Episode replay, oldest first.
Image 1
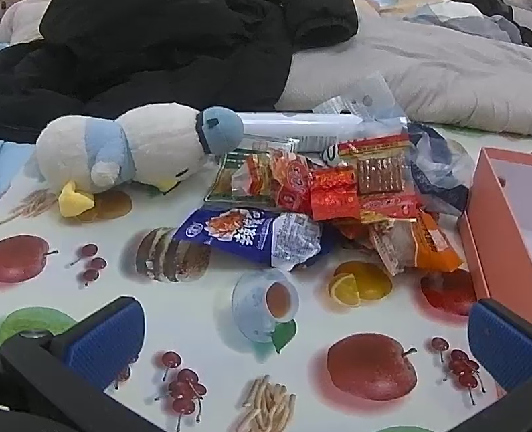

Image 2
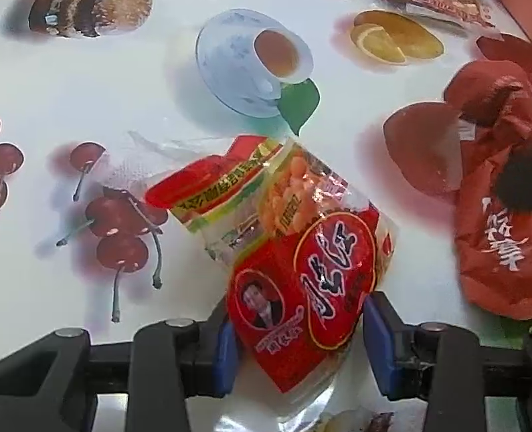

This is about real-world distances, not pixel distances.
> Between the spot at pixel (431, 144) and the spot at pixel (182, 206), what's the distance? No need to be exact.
It's about 6 in.
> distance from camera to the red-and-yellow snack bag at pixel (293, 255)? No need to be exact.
Estimated at 6 in.
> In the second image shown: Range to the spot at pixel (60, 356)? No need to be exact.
Somewhere near 3 in.
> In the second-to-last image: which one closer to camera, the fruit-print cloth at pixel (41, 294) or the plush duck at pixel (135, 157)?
Closer: the fruit-print cloth
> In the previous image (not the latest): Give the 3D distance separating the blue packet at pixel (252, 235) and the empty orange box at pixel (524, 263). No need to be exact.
I'd say 11 in.
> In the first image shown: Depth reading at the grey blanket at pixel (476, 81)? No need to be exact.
36 in, roughly.
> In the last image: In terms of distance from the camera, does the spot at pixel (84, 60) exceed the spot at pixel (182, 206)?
Yes
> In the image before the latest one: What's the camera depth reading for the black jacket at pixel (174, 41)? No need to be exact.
It's 31 in away.
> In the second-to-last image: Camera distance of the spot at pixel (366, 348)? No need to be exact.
Depth: 18 in.
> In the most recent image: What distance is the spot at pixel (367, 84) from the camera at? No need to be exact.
Roughly 11 in.
